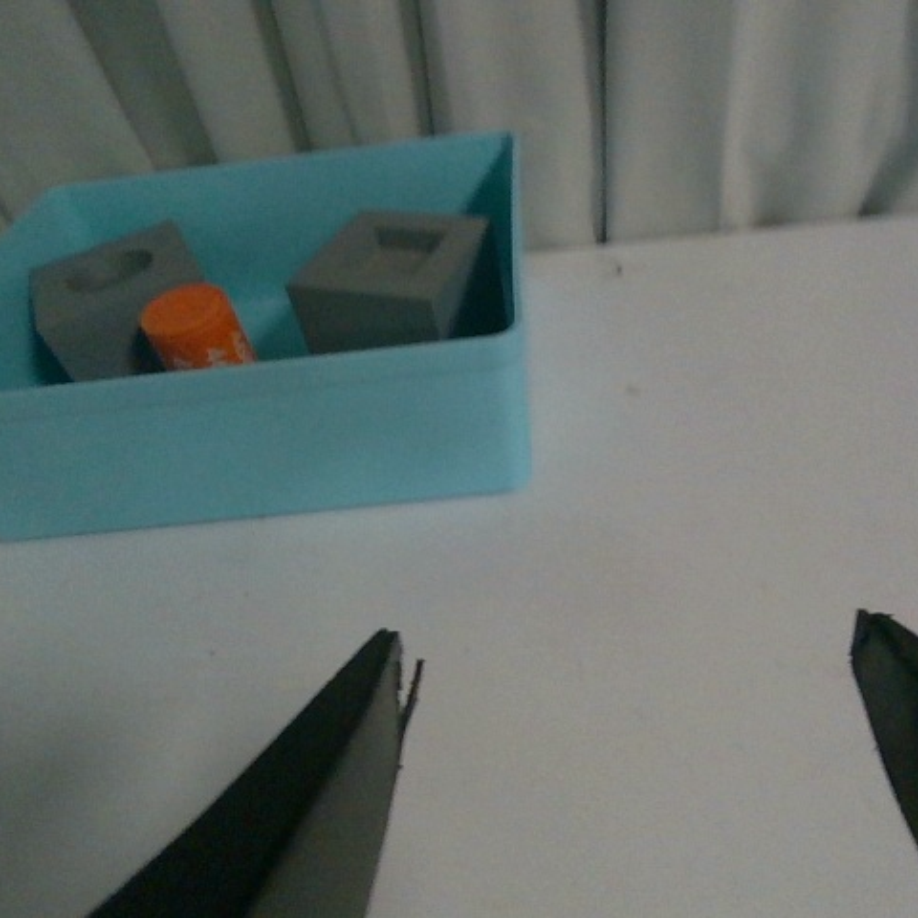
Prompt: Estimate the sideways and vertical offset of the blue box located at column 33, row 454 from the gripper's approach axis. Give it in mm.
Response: 250 millimetres left, 107 millimetres down

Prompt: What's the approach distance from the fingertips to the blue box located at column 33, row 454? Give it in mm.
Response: approximately 242 millimetres

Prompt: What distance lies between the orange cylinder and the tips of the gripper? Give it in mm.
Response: approximately 350 millimetres

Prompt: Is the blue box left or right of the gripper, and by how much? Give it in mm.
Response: 250 millimetres left

